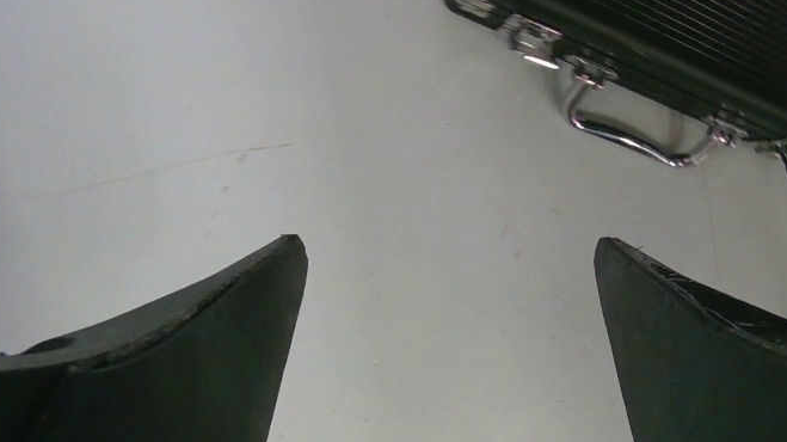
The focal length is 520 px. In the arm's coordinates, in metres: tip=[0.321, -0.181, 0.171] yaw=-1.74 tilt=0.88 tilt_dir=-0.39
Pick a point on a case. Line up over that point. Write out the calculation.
Case: at (739, 6)
Going straight down, the gripper lands at: (379, 207)
Offset right in the picture ≈ 0.197 m
Offset up in the picture ≈ 0.115 m
Picture right, in the arm's axes = (cos(yaw), sin(yaw)) = (cos(-1.74), sin(-1.74)) = (-0.168, -0.986)
Picture up, in the arm's axes = (-sin(yaw), cos(yaw)) = (0.986, -0.168)
Move = offset right × picture right + offset up × picture up = 0.197 × (-0.168, -0.986) + 0.115 × (0.986, -0.168) = (0.080, -0.214) m
Target = tip + move = (0.321, -0.181) + (0.080, -0.214) = (0.401, -0.395) m
Distance to move = √(0.080² + (-0.214)²) = 0.228 m
Lined up before the move (within 0.02 m)? 0.228 ≥ 0.02, so no
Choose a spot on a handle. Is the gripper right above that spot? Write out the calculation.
Handle: at (723, 133)
Going straight down, the gripper lands at: (379, 207)
Offset right in the picture ≈ 0.221 m
Offset up in the picture ≈ 0.046 m
Picture right, in the arm's axes = (cos(yaw), sin(yaw)) = (cos(-1.74), sin(-1.74)) = (-0.168, -0.986)
Picture up, in the arm's axes = (-sin(yaw), cos(yaw)) = (0.986, -0.168)
Move = offset right × picture right + offset up × picture up = 0.221 × (-0.168, -0.986) + 0.046 × (0.986, -0.168) = (0.008, -0.226) m
Target = tip + move = (0.321, -0.181) + (0.008, -0.226) = (0.329, -0.407) m
Distance to move = √(0.008² + (-0.226)²) = 0.226 m
Lined up (within 0.02 m)? 0.226 ≥ 0.02, so no
